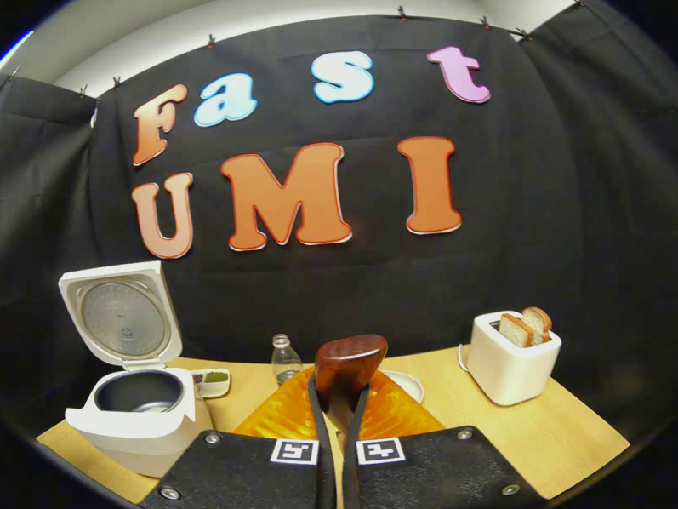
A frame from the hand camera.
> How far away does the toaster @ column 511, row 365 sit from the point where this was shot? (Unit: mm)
The depth is 367 millimeters.
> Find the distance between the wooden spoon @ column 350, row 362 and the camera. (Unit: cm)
It's roughly 9.5 centimeters from the lens.
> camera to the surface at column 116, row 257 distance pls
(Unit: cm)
Its depth is about 81.8 centimeters.
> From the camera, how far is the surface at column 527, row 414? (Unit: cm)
About 33.1 centimeters from the camera.
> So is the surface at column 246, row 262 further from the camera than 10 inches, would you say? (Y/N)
Y
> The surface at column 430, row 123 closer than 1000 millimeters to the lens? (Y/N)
Y
